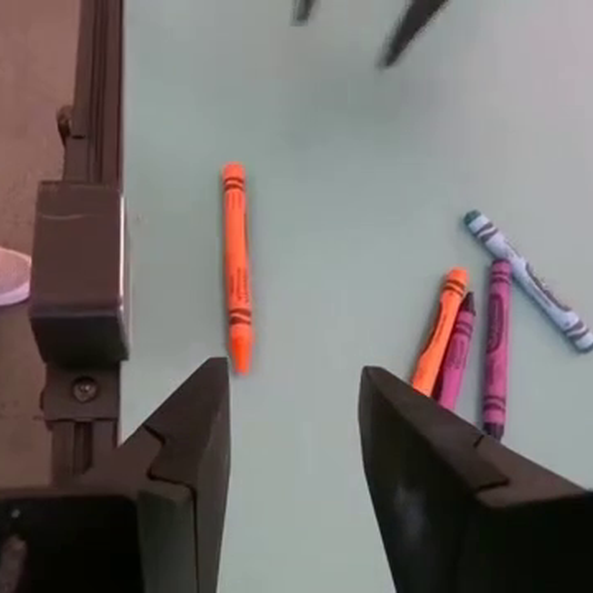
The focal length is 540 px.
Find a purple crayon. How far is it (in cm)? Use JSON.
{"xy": [496, 364], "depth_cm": 22.3}
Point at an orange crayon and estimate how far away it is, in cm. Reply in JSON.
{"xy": [236, 254], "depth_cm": 21.6}
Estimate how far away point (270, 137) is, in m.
0.251
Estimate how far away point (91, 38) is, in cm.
25.2
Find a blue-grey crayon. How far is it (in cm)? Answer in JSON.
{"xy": [485, 231], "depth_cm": 25.7}
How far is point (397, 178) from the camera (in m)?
0.261
